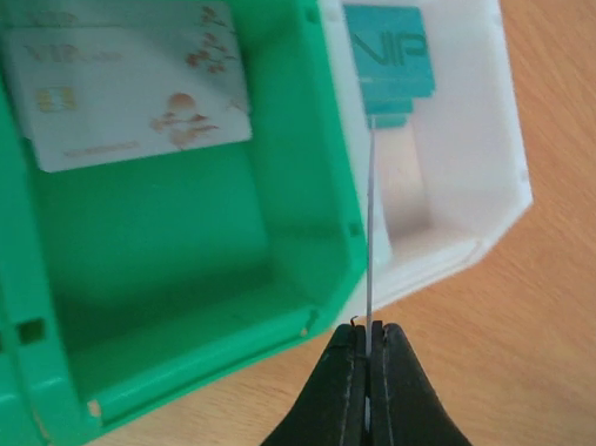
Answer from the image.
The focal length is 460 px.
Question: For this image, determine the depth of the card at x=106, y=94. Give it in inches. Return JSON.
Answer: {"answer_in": 7.3}

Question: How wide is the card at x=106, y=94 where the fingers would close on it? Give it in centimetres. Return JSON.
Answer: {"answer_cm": 5.4}

